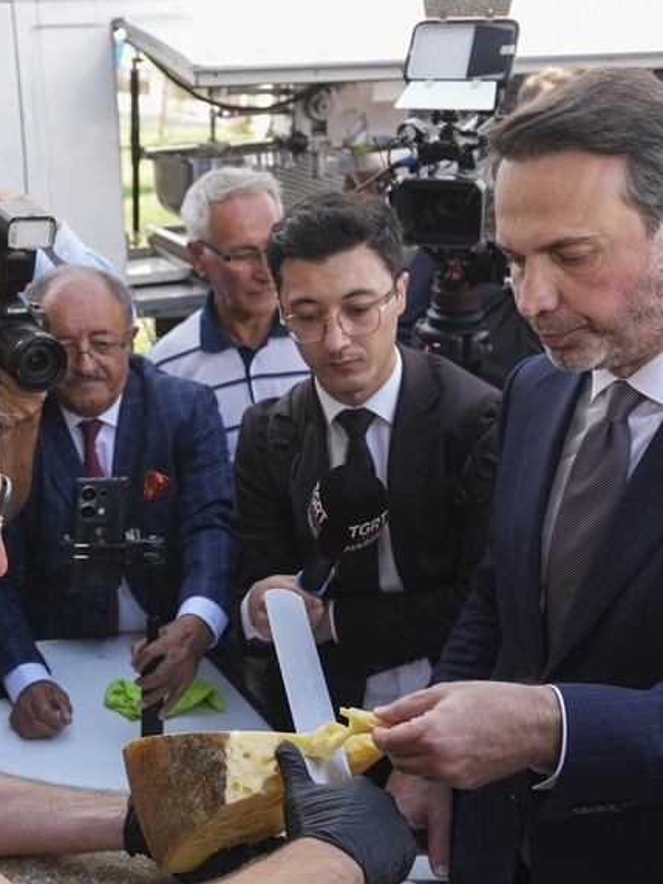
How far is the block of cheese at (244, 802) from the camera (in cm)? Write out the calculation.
Edges: (134, 806), (382, 756)
Real size ≈ 33.9 cm
Size in the image = √((382 − 134)² + (806 − 756)²) = 253 px
Focal length ≈ 1250 px
Distance = focal length × real size ÷ size in the image = 1250 × 33.9 ÷ 253 = 167.5 cm
